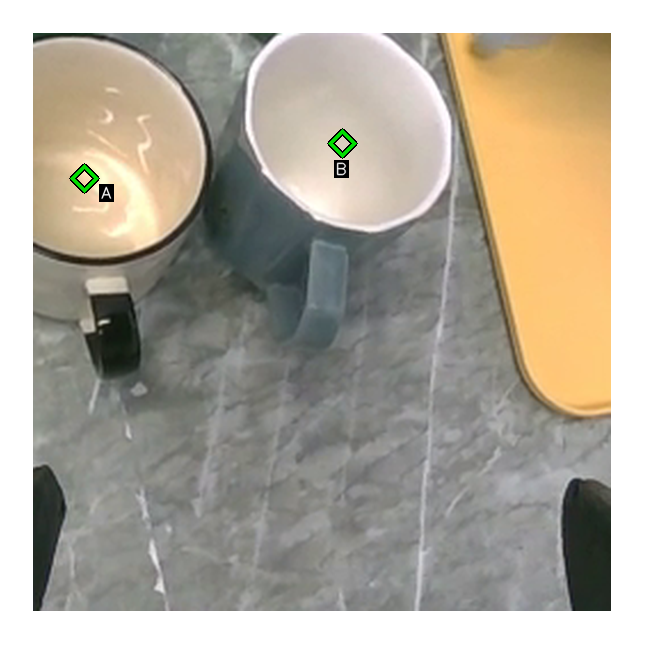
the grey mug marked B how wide 2.8 inches
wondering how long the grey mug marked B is 4.5 inches
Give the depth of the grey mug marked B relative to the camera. 14.1 inches
